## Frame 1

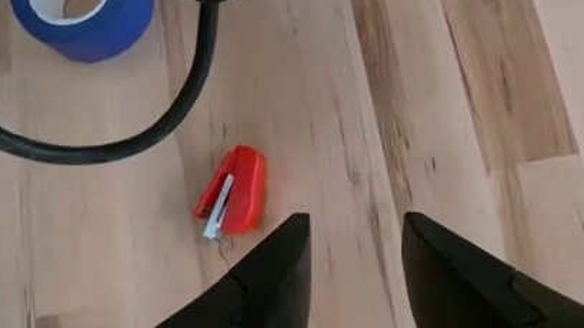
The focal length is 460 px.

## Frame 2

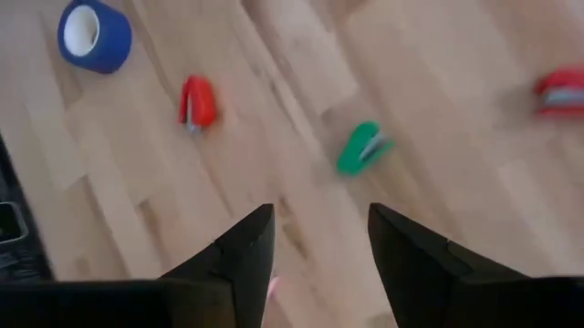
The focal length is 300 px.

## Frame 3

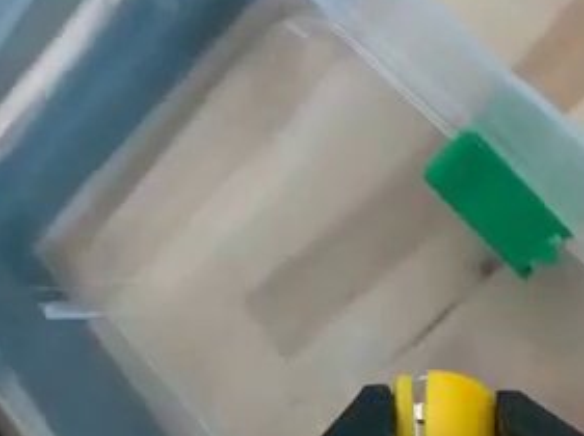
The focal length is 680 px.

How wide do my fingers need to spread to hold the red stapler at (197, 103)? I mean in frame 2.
It's about 1.1 inches across.

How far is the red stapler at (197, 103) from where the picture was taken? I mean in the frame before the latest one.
The depth is 9.1 inches.

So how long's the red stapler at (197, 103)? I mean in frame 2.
It's about 1.7 inches long.

